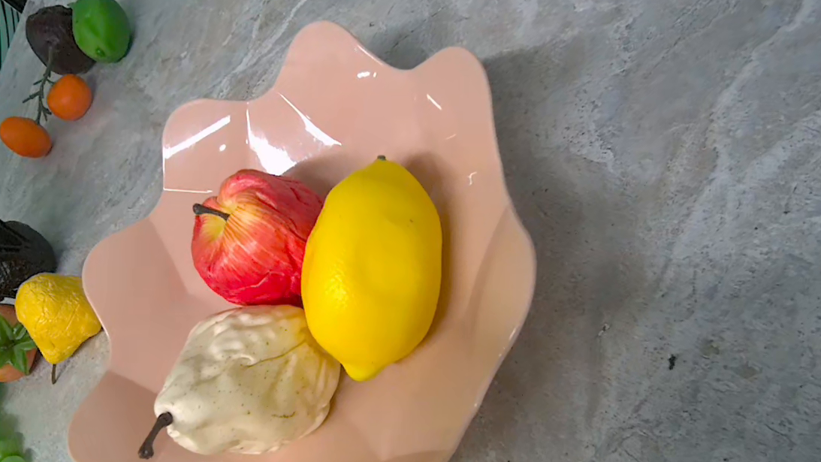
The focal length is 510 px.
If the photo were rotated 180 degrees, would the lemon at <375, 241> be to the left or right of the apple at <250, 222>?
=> Left
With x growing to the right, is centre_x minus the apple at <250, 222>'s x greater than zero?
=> Yes
